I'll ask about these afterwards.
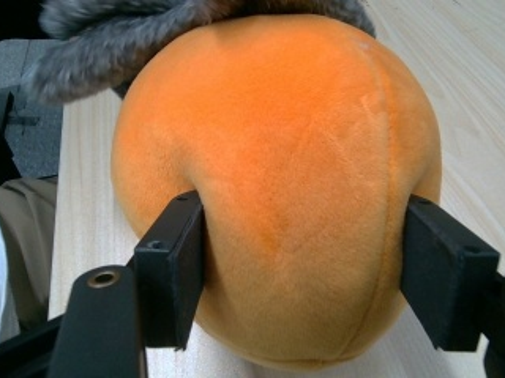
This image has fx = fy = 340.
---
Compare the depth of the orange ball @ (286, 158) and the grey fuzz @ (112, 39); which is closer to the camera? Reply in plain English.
It looks like the orange ball is nearer.
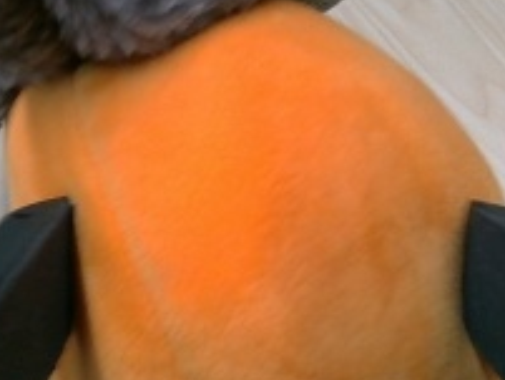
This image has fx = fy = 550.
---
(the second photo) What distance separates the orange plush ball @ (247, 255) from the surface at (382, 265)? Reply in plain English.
Close to 2 cm.
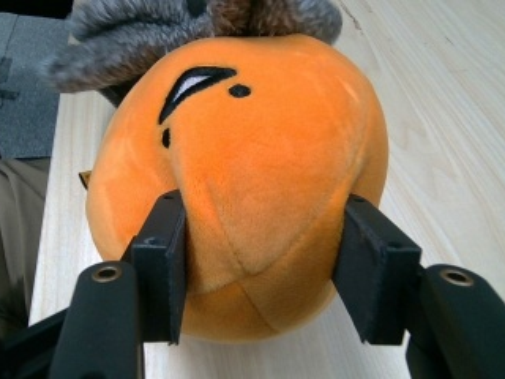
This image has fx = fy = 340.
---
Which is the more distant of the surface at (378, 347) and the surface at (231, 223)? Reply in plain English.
The farther one is the surface at (378, 347).
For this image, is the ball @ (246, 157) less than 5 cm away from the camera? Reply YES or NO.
NO
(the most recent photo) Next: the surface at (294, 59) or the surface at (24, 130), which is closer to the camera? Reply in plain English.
The surface at (294, 59) is nearer.
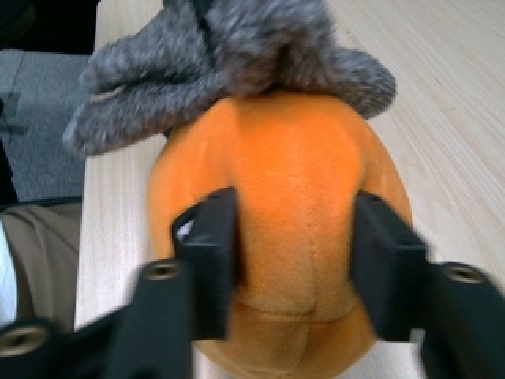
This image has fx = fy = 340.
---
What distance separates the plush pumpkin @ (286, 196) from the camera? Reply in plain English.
It's roughly 9 cm from the lens.
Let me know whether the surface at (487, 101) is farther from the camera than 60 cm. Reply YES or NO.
NO
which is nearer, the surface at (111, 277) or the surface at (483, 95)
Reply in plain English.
Pretty sure it's the surface at (111, 277).
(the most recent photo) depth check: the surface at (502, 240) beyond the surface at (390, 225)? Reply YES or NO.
YES
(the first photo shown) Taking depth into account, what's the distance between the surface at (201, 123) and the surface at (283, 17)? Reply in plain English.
The distance is about 4 cm.
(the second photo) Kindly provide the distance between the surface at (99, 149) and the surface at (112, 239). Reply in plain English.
It's about 2 cm.
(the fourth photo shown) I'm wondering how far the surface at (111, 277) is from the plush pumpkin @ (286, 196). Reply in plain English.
Roughly 15 cm.
